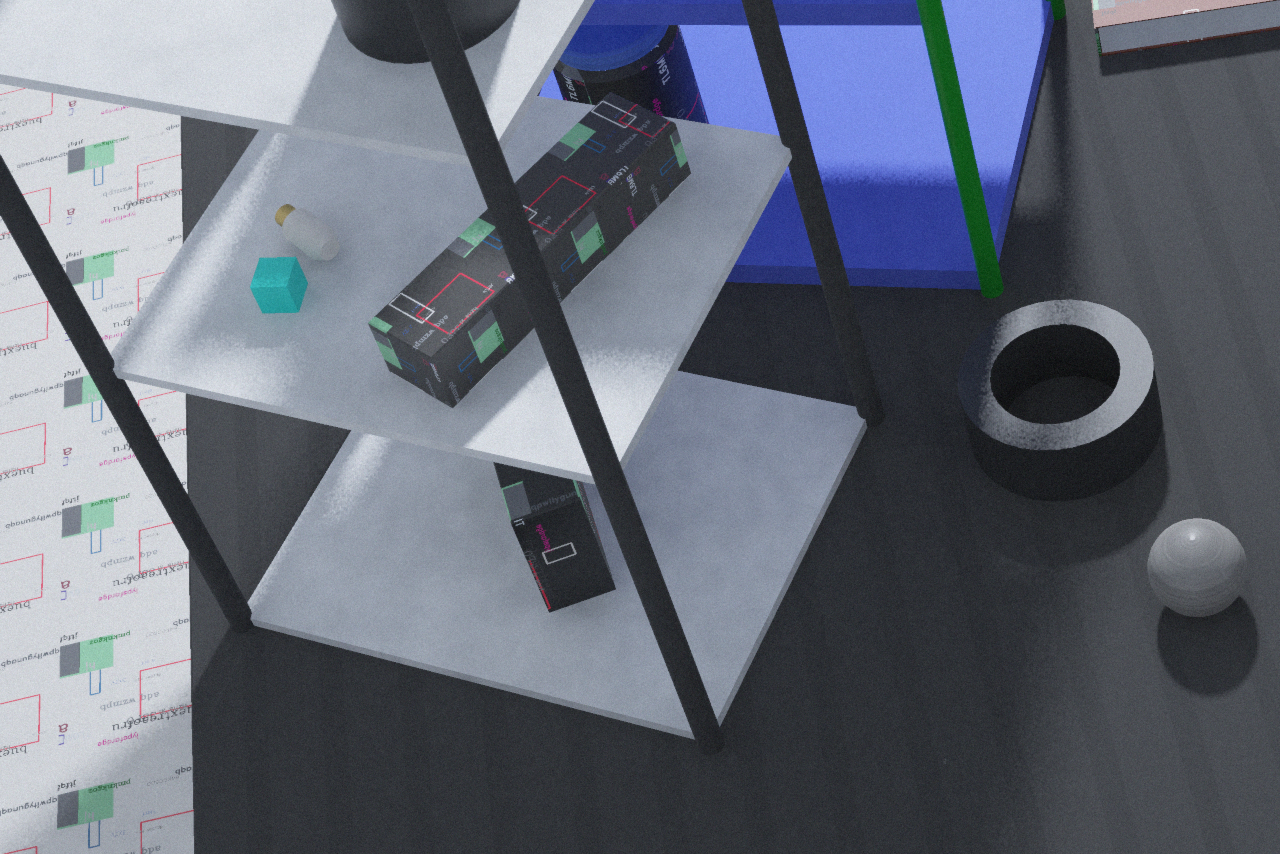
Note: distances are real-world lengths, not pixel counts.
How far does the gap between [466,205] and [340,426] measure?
0.158 m

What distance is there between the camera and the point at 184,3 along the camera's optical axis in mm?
1545

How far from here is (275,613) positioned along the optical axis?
1.907m

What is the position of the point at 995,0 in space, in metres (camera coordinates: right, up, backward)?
(0.236, 0.283, -2.088)

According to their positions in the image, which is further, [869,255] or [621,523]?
[869,255]

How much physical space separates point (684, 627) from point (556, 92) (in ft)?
1.522

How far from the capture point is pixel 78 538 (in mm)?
3010

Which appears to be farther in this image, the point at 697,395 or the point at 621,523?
the point at 697,395

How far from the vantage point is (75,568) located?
2.987 meters

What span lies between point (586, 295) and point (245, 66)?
10.34 inches

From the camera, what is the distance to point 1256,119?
1.989 metres

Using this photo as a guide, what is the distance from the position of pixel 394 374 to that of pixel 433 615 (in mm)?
241

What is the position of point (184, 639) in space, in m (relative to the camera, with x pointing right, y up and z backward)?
(-0.420, -0.196, -2.899)

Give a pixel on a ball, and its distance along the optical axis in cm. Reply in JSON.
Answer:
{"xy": [1197, 567], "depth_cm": 172.0}

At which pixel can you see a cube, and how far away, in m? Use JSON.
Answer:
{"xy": [279, 285], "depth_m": 1.714}

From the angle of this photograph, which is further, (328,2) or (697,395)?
(697,395)

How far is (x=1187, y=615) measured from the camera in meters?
1.744

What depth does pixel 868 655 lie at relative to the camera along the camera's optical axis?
1.795 meters

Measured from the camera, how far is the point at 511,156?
69.61 inches
